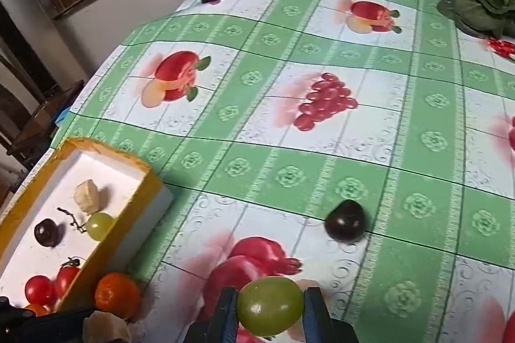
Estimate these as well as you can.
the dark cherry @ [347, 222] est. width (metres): 0.027
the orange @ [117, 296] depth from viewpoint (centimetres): 19.1
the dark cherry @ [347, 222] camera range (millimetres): 186
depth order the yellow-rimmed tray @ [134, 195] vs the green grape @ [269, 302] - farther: yellow-rimmed tray
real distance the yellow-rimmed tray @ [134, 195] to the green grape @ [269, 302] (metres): 0.151
